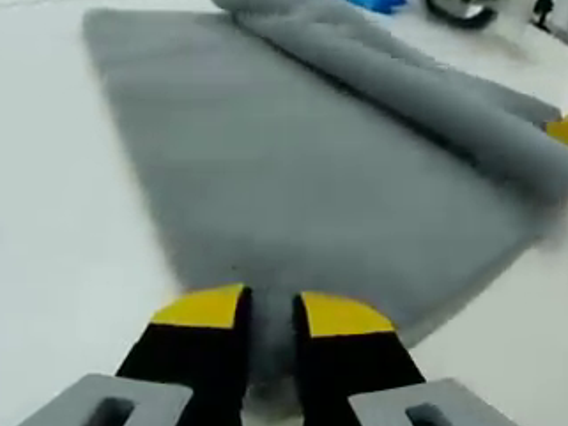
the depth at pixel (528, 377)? It's 0.123 m away.
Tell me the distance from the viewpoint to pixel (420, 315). Roughly 0.136 m from the viewpoint.
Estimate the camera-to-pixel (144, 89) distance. Pixel (144, 89) sits about 0.207 m away.
